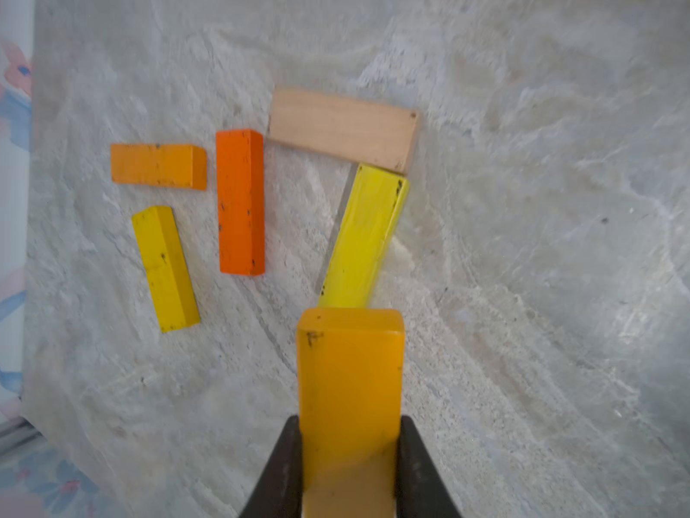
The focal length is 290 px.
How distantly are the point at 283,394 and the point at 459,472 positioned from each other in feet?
0.412

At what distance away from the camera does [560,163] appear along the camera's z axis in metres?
0.139

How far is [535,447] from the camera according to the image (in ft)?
0.514

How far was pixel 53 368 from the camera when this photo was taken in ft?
1.077

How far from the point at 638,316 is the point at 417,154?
0.131m

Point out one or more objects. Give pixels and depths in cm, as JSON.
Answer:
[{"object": "amber block", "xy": [350, 371], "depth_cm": 7.5}, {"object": "counter", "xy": [569, 268], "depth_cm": 14.2}, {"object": "tan block", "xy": [342, 127], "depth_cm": 16.1}]

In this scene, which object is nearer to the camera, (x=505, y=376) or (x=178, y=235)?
(x=505, y=376)

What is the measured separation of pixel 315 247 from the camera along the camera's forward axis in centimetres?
19.2

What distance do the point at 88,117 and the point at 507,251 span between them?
0.345 m

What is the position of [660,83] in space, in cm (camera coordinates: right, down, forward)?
(13.6, -7.1, 12.3)

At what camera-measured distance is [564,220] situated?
14.1cm

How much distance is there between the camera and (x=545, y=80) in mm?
137

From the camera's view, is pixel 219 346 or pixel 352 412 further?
pixel 219 346

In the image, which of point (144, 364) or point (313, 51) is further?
point (144, 364)

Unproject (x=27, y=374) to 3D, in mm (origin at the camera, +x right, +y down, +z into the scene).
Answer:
(-380, 130, 351)

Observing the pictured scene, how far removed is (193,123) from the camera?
0.217m

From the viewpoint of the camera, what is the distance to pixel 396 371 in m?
0.075

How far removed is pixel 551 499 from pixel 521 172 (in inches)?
6.64
